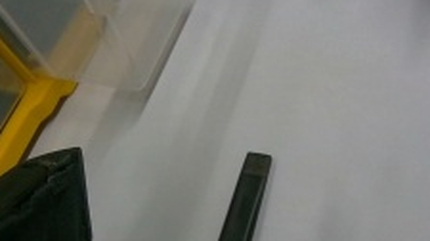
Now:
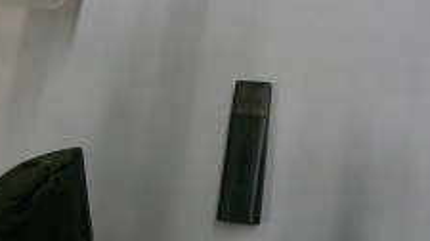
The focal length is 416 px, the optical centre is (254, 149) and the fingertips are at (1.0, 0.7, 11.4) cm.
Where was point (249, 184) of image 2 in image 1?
[245, 221]
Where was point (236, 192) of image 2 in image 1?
[235, 225]
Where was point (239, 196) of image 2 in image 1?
[237, 227]
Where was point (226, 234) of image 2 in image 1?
out of view
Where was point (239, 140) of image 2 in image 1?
[243, 190]
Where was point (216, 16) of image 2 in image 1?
[241, 112]
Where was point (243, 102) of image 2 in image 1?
[250, 166]
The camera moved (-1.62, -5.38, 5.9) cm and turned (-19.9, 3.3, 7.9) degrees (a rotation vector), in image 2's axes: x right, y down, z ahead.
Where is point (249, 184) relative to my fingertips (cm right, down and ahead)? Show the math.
Match in image 1: (245, 221)
Lens distortion: small
With the camera's turn undone = (245, 221) rotated by (19.9, -3.3, -7.9) degrees = (221, 78)
Shift in y = 78 − 184 = -106 px
Pixels from centre = 78 − 149 = -71 px
Depth = (focal length × move down − pixels from centre × move ahead) / shift = (416 × (-5.38) − (-71) × 5.9) / (-106) = (-2238.08 − (-418.9)) / (-106) = -1819.18 / (-106) = 17.2 cm
Right of the camera = (x − centre x) × depth / focal length = (249 − 254) × 17.2 / 416 = -0.2 cm
Down from the camera = (y − centre y) × depth / focal length = (184 − 149) × 17.2 / 416 = 1.4 cm
From the fingertips = (right, down, depth) − fingertips = (-0.2, 1.4, 17.2) − (1.0, 0.7, 11.4) = (-1.2, 0.7, 5.8) cm
Is that point where the fingertips would close? no
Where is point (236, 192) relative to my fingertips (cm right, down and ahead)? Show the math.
Match in image 1: (235, 225)
Lens distortion: small
With the camera's turn undone = (235, 225) rotated by (19.9, -3.3, -7.9) degrees = (211, 83)
Shift in y = 83 − 192 = -109 px
Pixels from centre = 83 − 149 = -66 px
Depth = (focal length × move down − pixels from centre × move ahead) / shift = (416 × (-5.38) − (-66) × 5.9) / (-109) = (-2238.08 − (-389.4)) / (-109) = -1848.68 / (-109) = 17.0 cm
Right of the camera = (x − centre x) × depth / focal length = (236 − 254) × 17.0 / 416 = -0.7 cm
Down from the camera = (y − centre y) × depth / focal length = (192 − 149) × 17.0 / 416 = 1.8 cm
From the fingertips = (right, down, depth) − fingertips = (-0.7, 1.8, 17.0) − (1.0, 0.7, 11.4) = (-1.7, 1.1, 5.6) cm
Is that point where the fingertips would close? no
